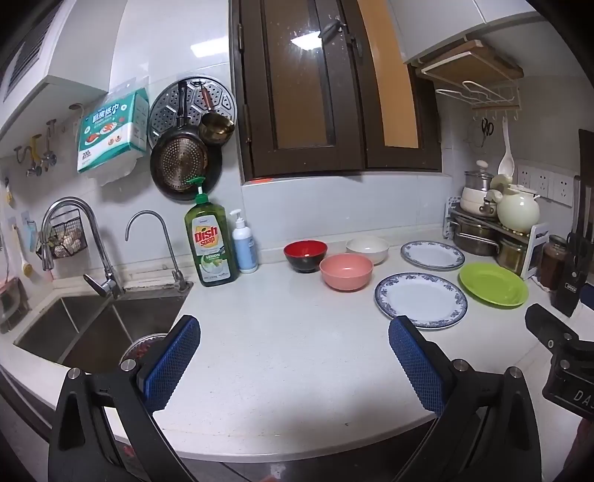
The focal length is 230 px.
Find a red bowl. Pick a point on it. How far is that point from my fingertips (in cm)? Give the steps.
Where the fingertips would meet: pixel (293, 311), depth ≈ 13.1 cm
Red bowl: pixel (304, 261), depth ≈ 57.9 cm
Forward = object depth - fingertip depth = 57.9 - 13.1 = 44.8 cm
Right of the fingertips ≈ 2.6 cm
Down from the fingertips ≈ -1.0 cm
Distance = √(forward² + right² + down²) = √(44.8² + 2.6² + (-1.0)²) = 44.9 cm
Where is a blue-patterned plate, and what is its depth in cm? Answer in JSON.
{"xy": [431, 301], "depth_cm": 42.3}
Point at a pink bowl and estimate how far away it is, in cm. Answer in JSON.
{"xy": [343, 268], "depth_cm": 57.1}
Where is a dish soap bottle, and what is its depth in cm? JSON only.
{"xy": [207, 228], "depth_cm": 53.5}
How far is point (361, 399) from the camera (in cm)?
25.3
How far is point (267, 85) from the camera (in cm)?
56.0
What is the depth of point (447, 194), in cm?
70.2
